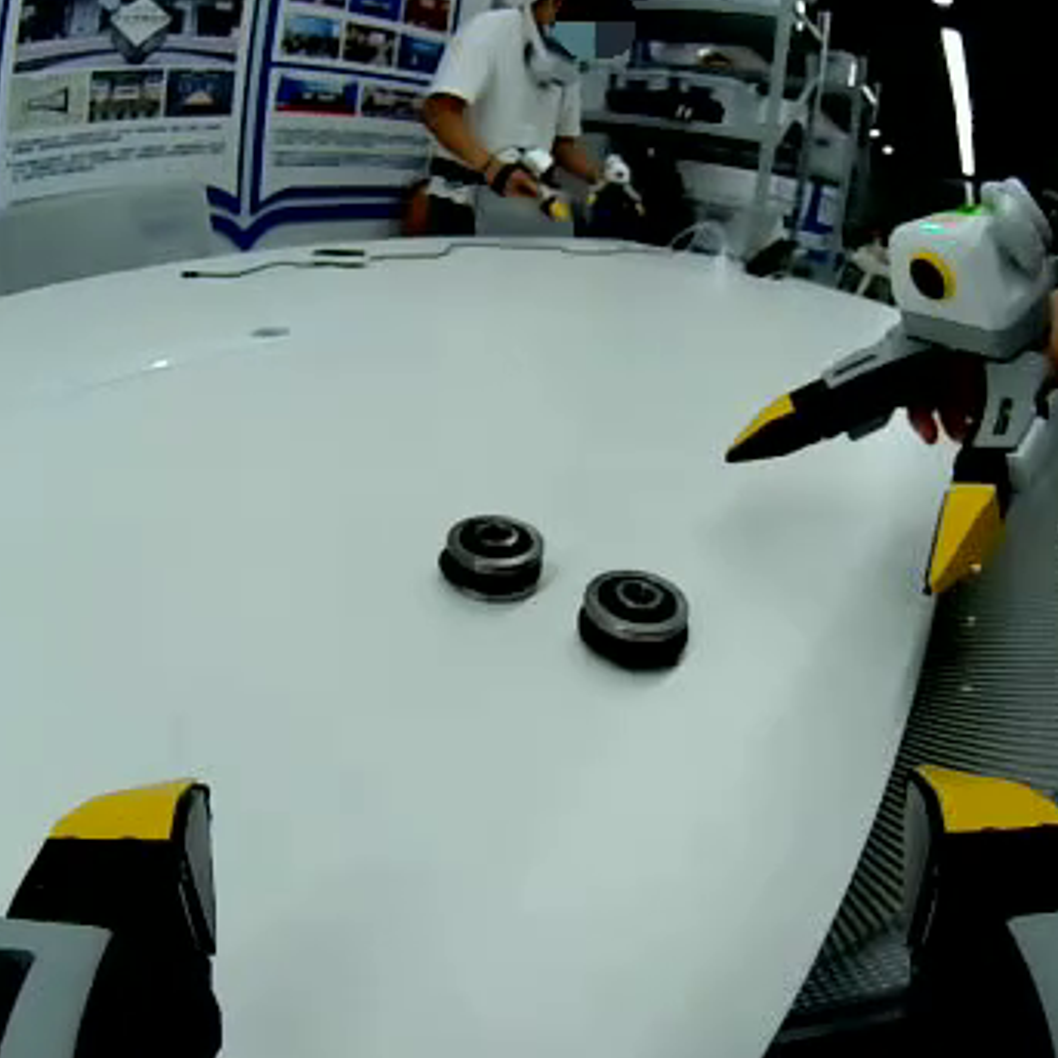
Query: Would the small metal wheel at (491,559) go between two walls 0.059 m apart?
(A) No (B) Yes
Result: (B) Yes
